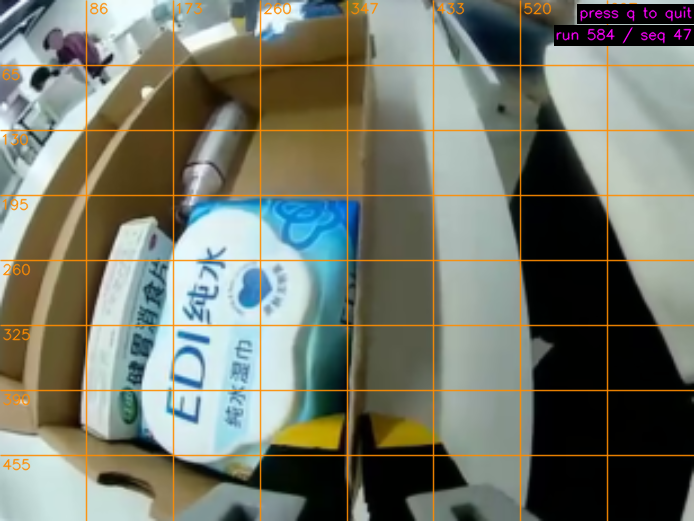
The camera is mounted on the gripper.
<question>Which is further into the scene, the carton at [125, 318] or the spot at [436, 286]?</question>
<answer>the spot at [436, 286]</answer>
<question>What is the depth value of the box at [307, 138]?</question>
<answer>approximately 23.4 cm</answer>
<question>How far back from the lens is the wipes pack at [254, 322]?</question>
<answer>approximately 10.7 cm</answer>
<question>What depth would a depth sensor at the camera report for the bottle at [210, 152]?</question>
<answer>approximately 20.4 cm</answer>
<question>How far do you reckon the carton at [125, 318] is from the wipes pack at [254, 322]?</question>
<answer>approximately 7.4 cm</answer>
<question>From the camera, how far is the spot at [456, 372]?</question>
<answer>approximately 14.8 cm</answer>
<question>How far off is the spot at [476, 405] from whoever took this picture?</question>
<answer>approximately 13.8 cm</answer>
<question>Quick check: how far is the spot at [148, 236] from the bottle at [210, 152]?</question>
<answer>approximately 9.9 cm</answer>
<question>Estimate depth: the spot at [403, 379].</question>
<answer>approximately 15.0 cm</answer>
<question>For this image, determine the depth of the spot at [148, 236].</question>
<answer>approximately 13.4 cm</answer>
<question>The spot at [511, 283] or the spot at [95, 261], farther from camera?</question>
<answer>the spot at [511, 283]</answer>
